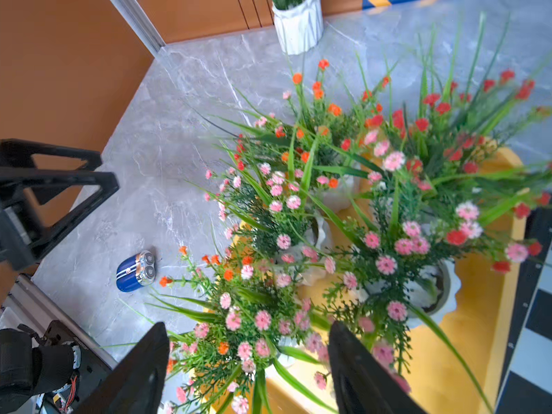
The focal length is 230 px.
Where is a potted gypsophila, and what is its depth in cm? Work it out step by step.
Location: (297, 16)
Endpoints: (275, 28), (323, 22)
Span in the image = √((323 − 275)² + (28 − 22)²) = 48 px
Real span ≈ 9.2 cm
Depth = focal length × real span / span in the image = 230 × 9.2 / 48 = 44.1 cm
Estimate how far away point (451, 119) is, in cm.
17.0
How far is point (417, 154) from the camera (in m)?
0.17
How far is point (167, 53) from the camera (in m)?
0.71
